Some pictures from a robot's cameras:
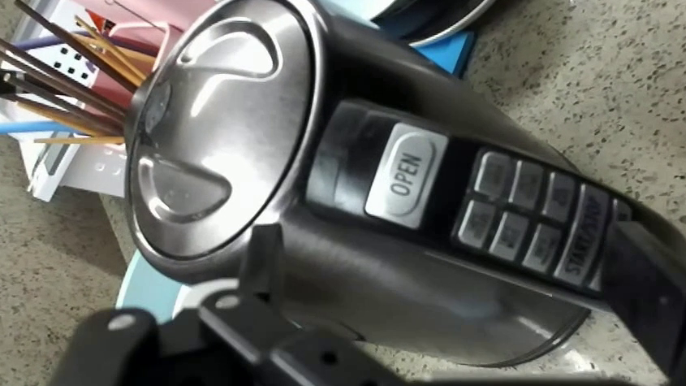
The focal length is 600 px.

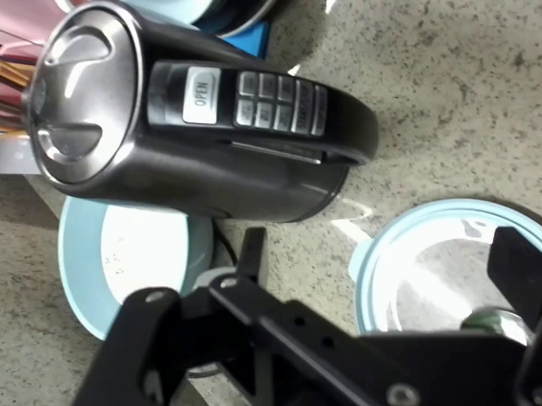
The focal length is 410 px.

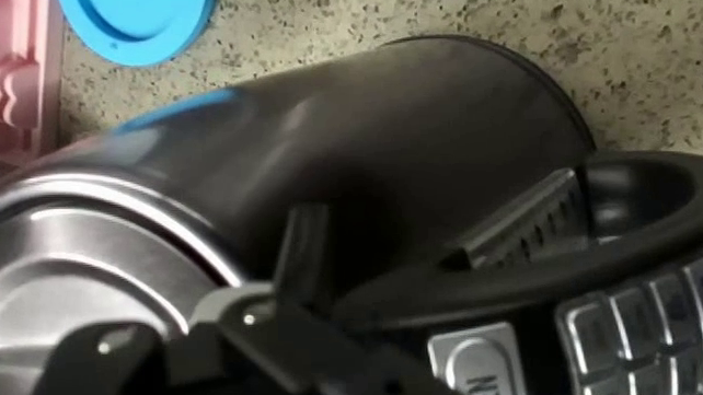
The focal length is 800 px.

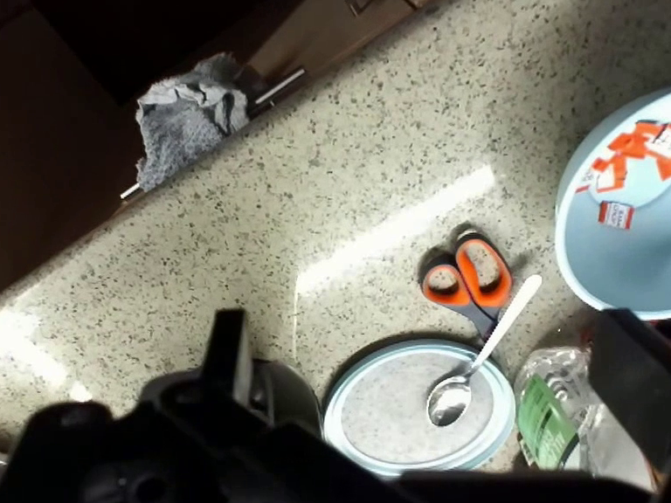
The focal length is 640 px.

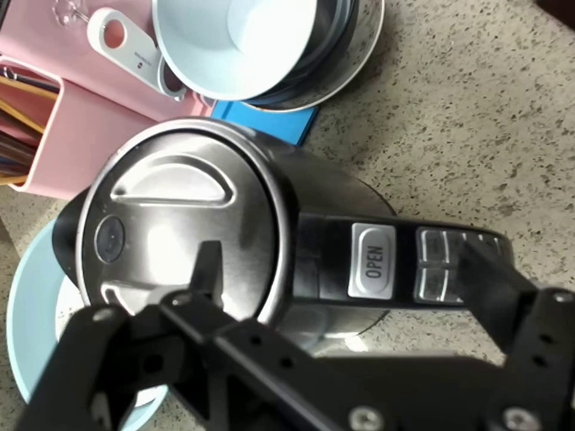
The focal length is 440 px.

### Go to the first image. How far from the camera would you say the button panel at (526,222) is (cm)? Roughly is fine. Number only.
18

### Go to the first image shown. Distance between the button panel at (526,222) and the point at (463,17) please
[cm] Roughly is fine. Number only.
29

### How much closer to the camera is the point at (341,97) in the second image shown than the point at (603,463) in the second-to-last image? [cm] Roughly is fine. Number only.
30

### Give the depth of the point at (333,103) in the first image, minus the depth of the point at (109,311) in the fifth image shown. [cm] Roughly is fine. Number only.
8

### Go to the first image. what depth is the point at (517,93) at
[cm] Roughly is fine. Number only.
42

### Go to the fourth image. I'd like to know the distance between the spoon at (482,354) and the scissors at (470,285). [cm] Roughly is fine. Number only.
8

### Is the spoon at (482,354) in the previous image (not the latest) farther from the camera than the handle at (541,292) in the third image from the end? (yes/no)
Yes.

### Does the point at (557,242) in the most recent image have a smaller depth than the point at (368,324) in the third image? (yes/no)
No.

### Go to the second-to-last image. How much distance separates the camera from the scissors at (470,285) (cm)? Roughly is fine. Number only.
55

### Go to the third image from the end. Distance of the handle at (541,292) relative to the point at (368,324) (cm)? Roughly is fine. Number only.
3

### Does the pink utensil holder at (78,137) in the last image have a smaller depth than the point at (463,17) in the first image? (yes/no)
Yes.

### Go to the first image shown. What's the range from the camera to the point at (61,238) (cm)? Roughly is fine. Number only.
64

